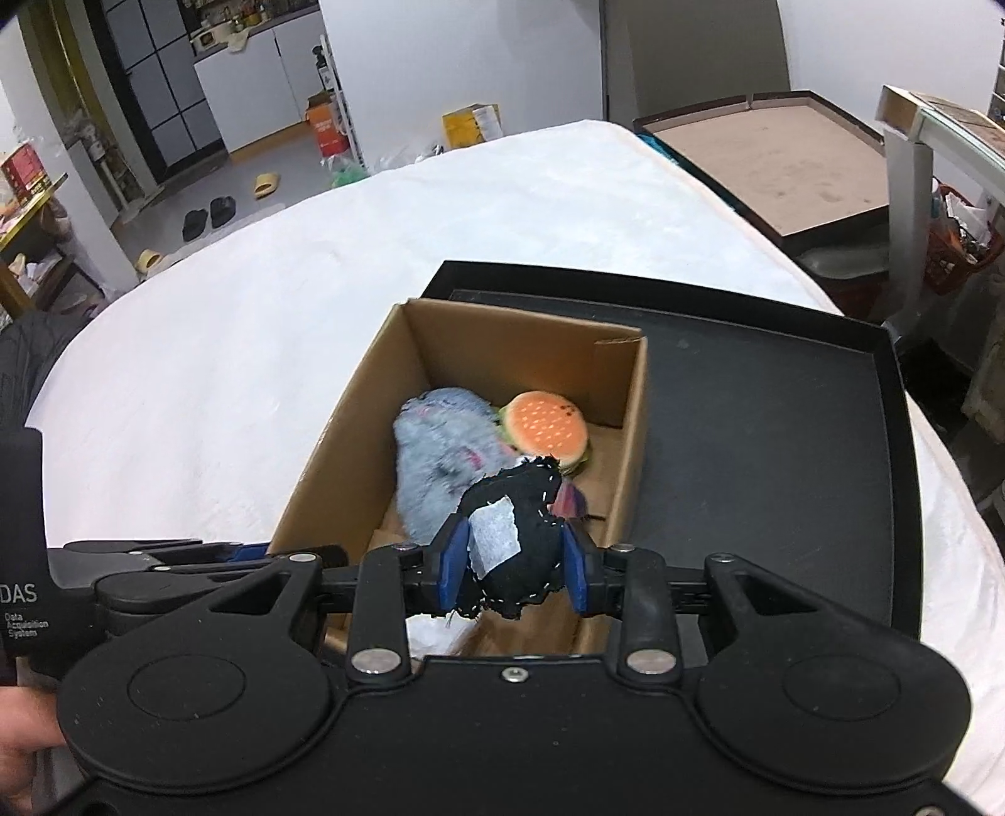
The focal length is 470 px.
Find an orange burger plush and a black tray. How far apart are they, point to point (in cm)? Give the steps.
Orange burger plush: at (546, 427), depth ≈ 27.4 cm
Black tray: at (785, 401), depth ≈ 30.6 cm
Gap across the image ≈ 18.4 cm
Depth gap = 30.6 - 27.4 = 3.2 cm
Straight-line distance = sqrt(gap across the image^2 + depth gap^2) = sqrt(18.4^2 + 3.2^2) = 18.7 cm
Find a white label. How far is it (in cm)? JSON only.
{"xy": [514, 539], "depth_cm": 13.2}
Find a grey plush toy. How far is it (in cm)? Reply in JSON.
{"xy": [439, 445], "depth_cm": 23.8}
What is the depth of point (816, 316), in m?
0.312
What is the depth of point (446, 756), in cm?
4.4
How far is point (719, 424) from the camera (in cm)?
30.5
